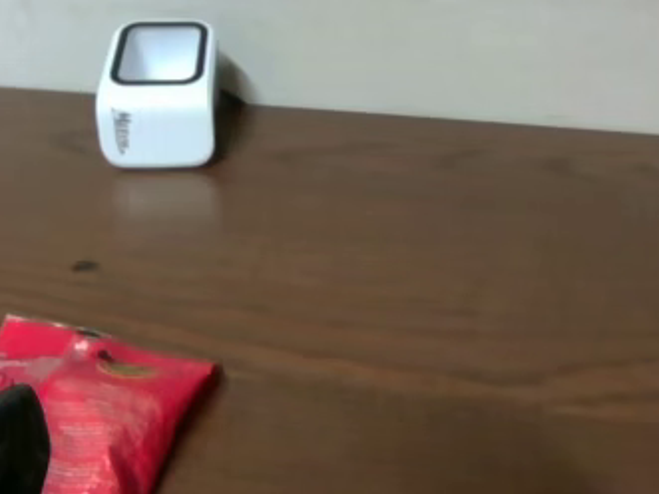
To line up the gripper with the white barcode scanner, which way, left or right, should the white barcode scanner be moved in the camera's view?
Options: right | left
right
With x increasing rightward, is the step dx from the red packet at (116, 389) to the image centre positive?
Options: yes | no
yes
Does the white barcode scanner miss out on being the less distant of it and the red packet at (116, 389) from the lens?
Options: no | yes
yes
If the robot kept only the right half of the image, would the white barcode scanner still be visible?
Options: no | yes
no
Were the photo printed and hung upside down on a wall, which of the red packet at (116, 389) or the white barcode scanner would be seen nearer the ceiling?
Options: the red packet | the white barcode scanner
the red packet
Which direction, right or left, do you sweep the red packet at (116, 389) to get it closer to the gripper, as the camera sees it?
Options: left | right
right
